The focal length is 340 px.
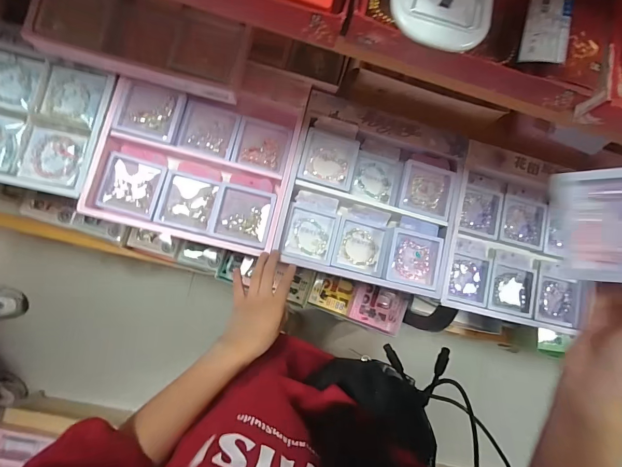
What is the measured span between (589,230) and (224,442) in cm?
35.2

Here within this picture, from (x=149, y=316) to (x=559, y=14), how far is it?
4.186 feet

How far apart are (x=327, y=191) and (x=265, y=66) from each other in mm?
223

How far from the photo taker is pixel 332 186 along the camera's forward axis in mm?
565

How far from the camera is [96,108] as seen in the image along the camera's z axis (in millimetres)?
525

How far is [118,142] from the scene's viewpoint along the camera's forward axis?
0.544 meters

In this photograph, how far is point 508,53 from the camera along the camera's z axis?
334 millimetres

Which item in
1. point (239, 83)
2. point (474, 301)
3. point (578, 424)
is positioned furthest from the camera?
point (474, 301)

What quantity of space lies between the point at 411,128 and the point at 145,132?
1.429ft

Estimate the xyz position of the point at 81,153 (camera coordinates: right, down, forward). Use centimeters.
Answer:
(-34.6, -12.1, 51.2)

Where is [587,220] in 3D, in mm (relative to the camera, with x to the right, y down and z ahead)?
(236, -11, 290)

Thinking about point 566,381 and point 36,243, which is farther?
point 36,243

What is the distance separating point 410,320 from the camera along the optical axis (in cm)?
77.3

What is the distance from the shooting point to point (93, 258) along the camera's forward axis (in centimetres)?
115.9

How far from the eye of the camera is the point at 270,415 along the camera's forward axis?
0.314 m

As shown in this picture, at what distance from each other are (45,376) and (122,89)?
1085 mm

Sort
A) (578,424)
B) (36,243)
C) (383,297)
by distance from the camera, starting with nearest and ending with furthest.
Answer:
(578,424), (383,297), (36,243)

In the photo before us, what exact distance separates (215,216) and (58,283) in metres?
0.951

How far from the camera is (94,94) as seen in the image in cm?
52.3

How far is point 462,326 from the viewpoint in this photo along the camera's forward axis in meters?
0.889

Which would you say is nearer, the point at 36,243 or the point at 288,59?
the point at 288,59

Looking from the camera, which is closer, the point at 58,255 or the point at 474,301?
the point at 474,301

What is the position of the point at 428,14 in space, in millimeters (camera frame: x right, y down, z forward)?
(101, -187, 291)
